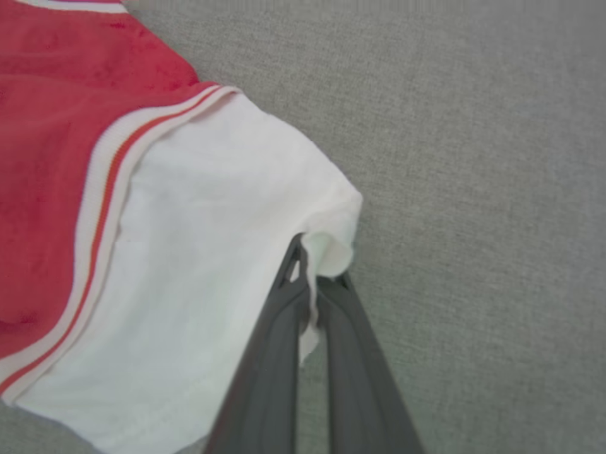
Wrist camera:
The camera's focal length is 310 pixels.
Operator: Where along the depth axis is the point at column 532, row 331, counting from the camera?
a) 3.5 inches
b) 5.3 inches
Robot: b) 5.3 inches
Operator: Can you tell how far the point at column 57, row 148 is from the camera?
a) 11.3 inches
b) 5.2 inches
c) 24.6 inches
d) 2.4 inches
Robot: b) 5.2 inches
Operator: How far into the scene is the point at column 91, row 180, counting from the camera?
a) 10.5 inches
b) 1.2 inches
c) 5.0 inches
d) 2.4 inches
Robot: c) 5.0 inches
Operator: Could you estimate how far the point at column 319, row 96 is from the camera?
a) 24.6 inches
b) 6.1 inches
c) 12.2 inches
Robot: b) 6.1 inches
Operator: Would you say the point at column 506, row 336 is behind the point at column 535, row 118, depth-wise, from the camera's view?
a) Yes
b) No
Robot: b) No
